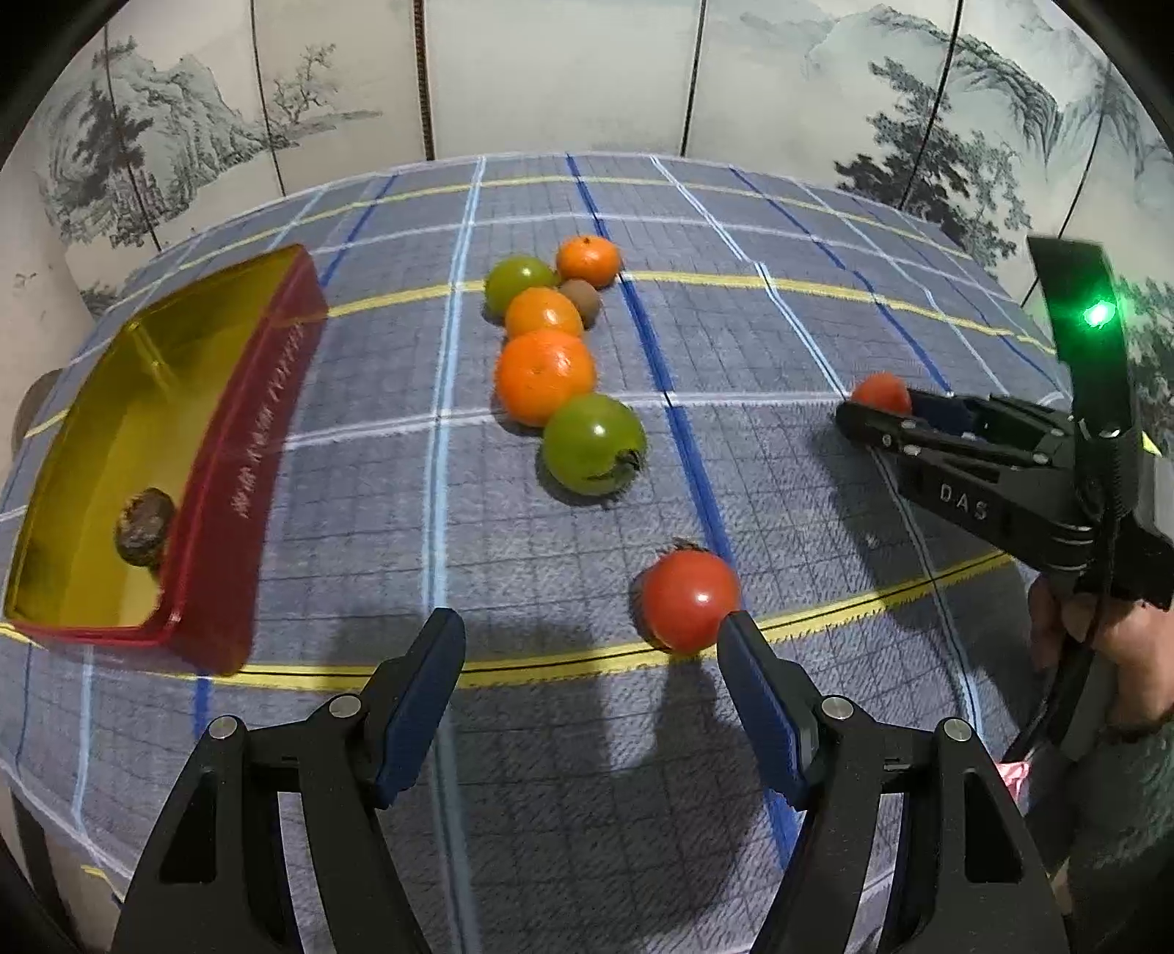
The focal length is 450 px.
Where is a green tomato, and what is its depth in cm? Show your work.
Position in the image: (593, 443)
Edges: (556, 483), (631, 408)
Size in the image = sqrt((631 - 556)**2 + (483 - 408)**2) = 106 px
True size ~ 3.7 cm
Distance = focal length * true size / size in the image = 450 * 3.7 / 106 = 15.7 cm
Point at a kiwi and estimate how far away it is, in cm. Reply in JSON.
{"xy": [582, 301], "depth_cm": 21.1}
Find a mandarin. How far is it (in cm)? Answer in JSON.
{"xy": [587, 260], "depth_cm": 22.9}
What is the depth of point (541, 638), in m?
0.142
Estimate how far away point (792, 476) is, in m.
0.182
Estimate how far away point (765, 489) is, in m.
0.177
